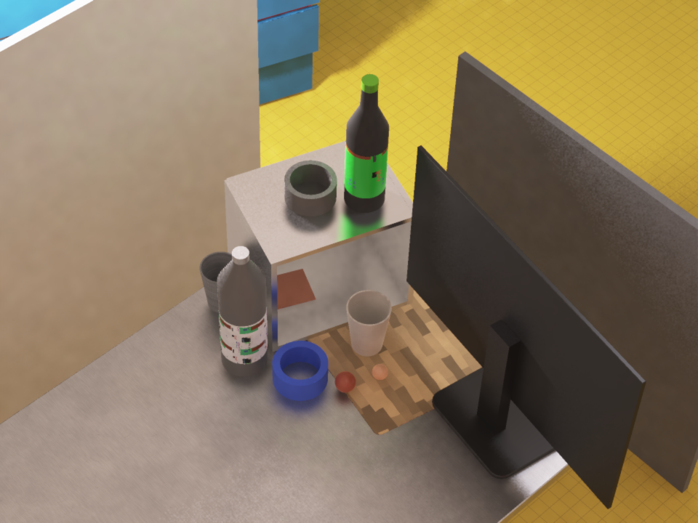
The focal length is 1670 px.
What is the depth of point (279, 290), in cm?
326.5
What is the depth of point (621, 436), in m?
2.711
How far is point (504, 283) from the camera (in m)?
2.832
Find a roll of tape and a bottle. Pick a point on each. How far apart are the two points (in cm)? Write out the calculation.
Roll of tape: at (312, 175), depth ≈ 310.0 cm
Bottle: at (243, 315), depth ≈ 300.6 cm
Offset across the image ≈ 28.4 cm
Depth offset = 310.0 − 300.6 = 9.4 cm
Total distance = √(offset across the image² + depth offset²) = √(28.4² + 9.4²) = 29.9 cm
